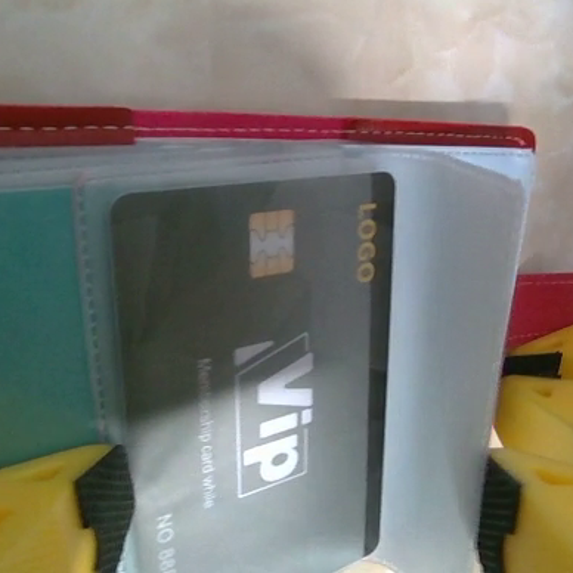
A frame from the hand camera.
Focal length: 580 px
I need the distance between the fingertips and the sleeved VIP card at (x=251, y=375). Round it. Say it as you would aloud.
Two centimetres.
